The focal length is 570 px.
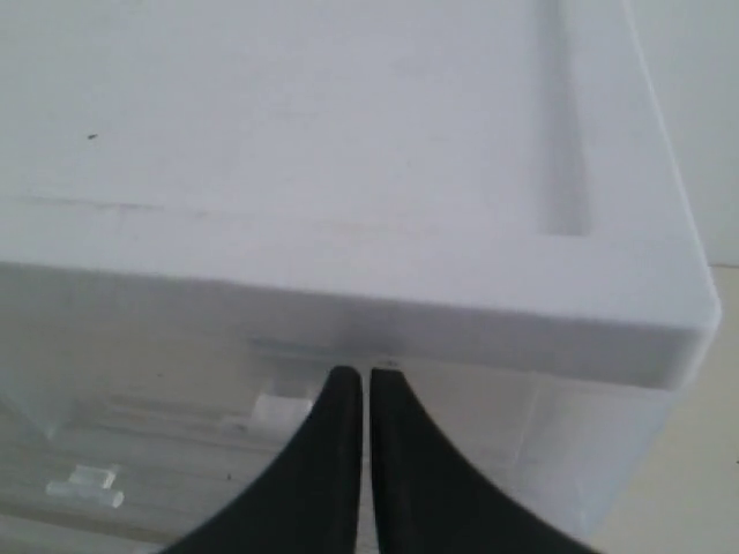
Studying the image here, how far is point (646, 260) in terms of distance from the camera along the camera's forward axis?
0.348 ft

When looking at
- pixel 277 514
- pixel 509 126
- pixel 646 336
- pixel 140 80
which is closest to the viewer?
pixel 277 514

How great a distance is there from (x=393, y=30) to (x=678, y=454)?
288mm

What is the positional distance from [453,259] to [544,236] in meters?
0.02

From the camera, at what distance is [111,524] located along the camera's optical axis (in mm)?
240

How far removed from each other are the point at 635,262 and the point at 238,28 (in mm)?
150

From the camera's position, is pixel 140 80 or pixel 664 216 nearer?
pixel 664 216

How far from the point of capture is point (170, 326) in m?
0.12

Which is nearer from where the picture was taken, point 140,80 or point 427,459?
point 427,459

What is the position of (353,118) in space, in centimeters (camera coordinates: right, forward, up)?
(-0.4, 15.0, 3.6)

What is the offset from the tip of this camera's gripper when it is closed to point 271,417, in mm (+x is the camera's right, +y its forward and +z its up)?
(-25, 34, -12)

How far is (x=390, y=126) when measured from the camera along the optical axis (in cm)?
14.6

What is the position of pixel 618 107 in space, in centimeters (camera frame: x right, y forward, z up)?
(6.2, 14.2, 3.6)

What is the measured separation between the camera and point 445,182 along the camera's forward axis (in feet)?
0.42

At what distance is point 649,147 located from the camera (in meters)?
0.13

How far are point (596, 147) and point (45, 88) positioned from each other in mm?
155

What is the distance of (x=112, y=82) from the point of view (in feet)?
0.56

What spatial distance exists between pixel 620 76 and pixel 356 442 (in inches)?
4.71

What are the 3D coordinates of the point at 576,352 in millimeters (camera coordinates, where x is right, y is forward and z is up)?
(38, 105, -18)

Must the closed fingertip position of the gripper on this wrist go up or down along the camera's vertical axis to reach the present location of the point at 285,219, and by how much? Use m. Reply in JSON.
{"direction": "up", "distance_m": 0.039}

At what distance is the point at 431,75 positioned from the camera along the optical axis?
0.16 m

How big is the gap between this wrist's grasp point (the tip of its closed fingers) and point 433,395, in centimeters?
2.3

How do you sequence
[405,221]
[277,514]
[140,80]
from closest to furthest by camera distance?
[277,514] < [405,221] < [140,80]

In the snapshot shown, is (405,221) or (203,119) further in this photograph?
(203,119)

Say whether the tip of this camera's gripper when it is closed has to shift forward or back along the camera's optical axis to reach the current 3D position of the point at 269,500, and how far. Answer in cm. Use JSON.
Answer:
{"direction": "back", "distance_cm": 5.0}

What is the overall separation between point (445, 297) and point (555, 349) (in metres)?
0.02

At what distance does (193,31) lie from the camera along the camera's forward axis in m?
0.19
